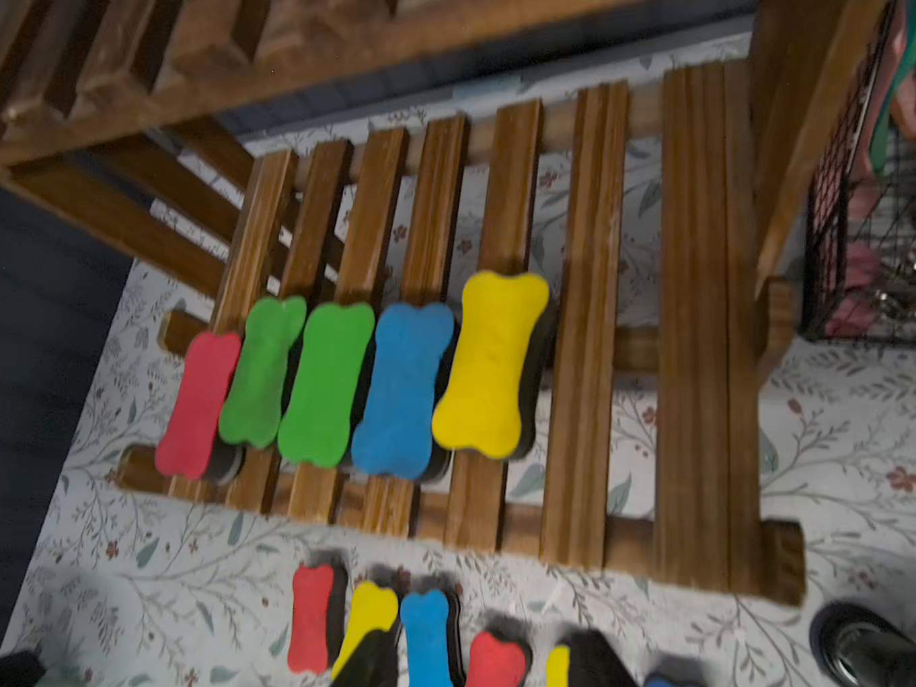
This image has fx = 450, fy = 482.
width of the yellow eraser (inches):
1.4
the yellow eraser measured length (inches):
2.7
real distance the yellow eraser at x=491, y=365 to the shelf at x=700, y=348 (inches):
3.2
